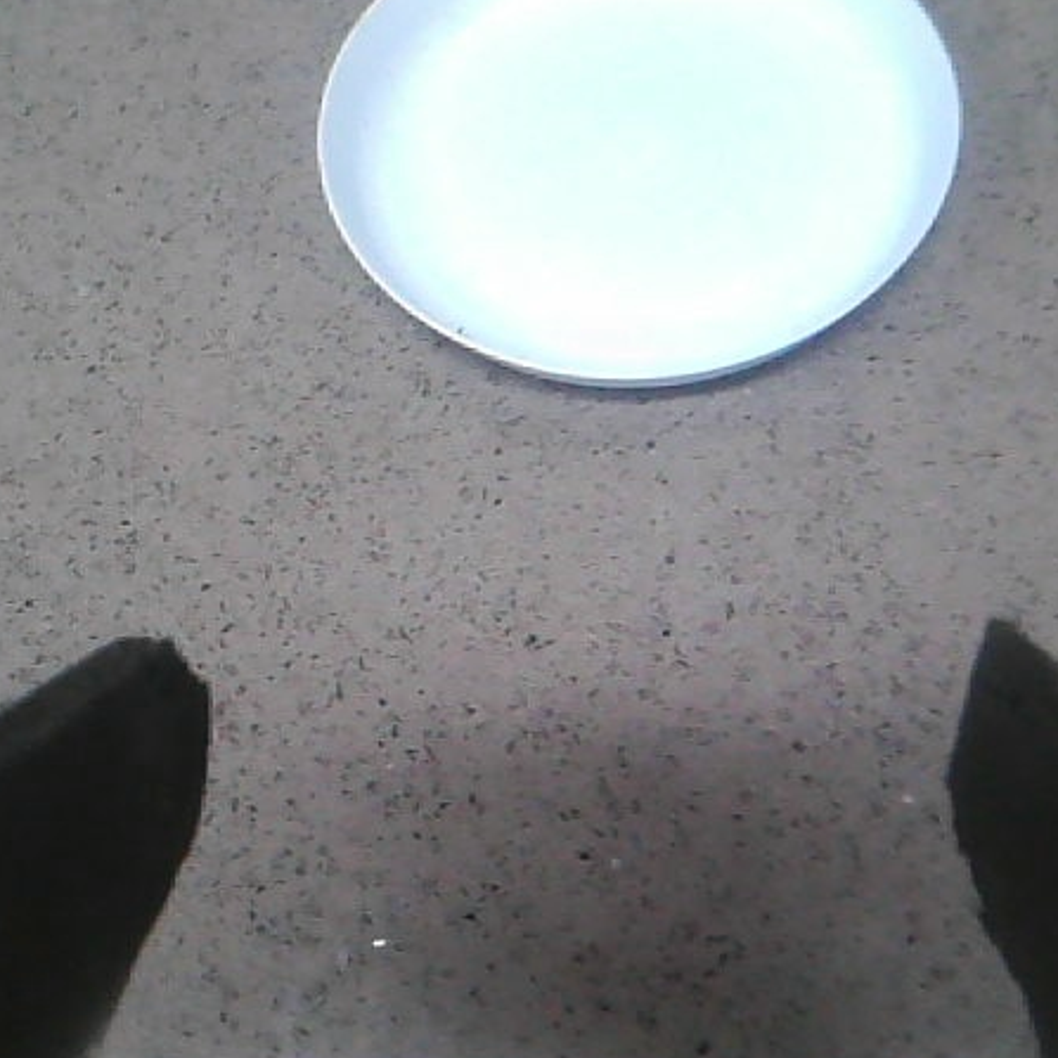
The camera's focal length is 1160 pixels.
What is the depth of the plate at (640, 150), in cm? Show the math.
Real span ≈ 17.8 cm
Edges: (320, 169), (955, 169)
Span in the image = 955 − 320 = 635 px
Depth = focal length × real span / span in the image = 1160 × 17.8 / 635 = 32.5 cm
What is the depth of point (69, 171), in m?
0.367
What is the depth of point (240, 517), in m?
0.307
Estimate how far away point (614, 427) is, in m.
0.313
